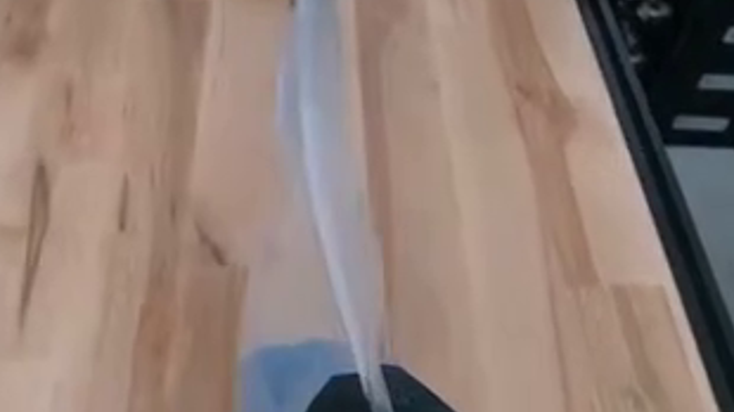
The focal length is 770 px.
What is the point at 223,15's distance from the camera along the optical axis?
471 mm

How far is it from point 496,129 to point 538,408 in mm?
167

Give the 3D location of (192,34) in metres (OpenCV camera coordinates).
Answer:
(-0.104, -0.101, 0.457)

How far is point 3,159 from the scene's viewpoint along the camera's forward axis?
1.227ft

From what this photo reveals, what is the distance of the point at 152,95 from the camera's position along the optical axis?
1.368ft

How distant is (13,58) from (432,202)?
0.249 metres

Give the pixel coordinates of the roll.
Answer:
(290, 389)

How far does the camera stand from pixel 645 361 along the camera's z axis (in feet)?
1.107

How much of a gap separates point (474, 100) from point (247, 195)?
0.474 feet

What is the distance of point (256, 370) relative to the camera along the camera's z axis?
312 millimetres

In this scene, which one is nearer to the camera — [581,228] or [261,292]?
[261,292]

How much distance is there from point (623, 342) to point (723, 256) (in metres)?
1.311

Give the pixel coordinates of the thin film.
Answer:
(337,249)

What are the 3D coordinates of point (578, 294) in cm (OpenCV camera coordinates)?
(9.6, 4.1, 35.8)

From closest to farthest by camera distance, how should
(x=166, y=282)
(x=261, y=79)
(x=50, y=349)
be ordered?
(x=50, y=349), (x=166, y=282), (x=261, y=79)

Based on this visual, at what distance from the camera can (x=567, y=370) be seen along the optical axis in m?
0.329

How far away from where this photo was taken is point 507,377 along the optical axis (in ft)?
1.062

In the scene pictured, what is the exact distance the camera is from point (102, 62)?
1.412ft

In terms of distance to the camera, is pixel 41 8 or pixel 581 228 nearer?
pixel 581 228
